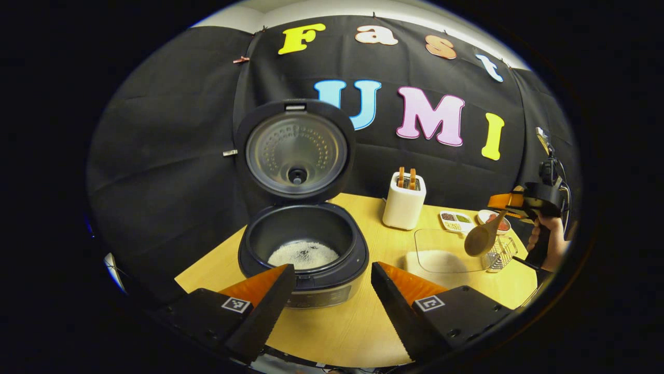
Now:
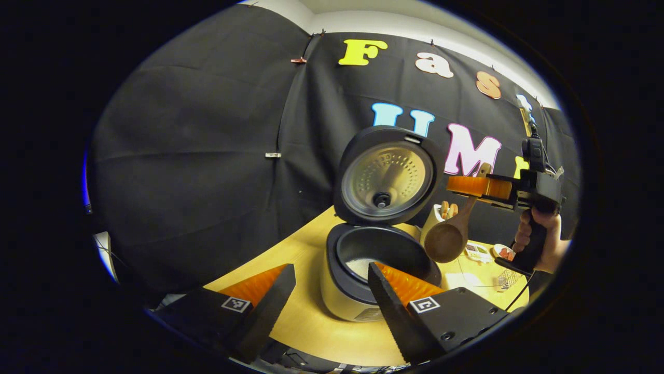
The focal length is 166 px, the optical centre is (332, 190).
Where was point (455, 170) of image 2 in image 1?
[415, 133]
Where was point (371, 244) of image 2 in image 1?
[303, 223]
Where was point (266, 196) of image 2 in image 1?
[234, 192]
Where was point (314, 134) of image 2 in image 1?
hidden
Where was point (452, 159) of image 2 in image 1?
[409, 122]
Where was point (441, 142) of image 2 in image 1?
[393, 107]
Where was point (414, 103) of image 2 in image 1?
[358, 74]
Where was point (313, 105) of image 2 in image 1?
[260, 97]
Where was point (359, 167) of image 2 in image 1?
[258, 147]
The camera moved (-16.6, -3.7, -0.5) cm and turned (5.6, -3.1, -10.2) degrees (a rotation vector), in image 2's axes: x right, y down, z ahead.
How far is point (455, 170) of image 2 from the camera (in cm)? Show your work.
Match in image 1: (415, 133)
Lens distortion: too large to triangulate
Depth ≈ 67.8 cm
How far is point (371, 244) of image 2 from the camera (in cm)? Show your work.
Match in image 1: (303, 223)
Lens distortion: too large to triangulate
Depth ≈ 39.4 cm
